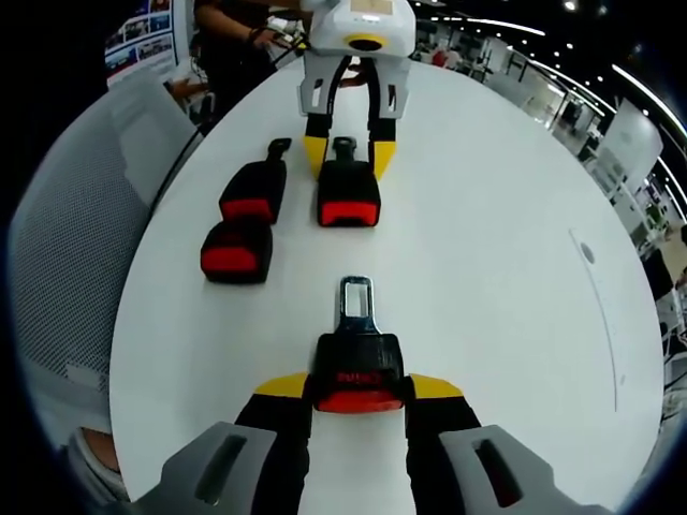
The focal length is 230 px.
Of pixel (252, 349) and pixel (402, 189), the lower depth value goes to pixel (252, 349).
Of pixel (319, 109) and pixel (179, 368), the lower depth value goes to pixel (179, 368).
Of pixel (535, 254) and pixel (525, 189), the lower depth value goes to pixel (535, 254).
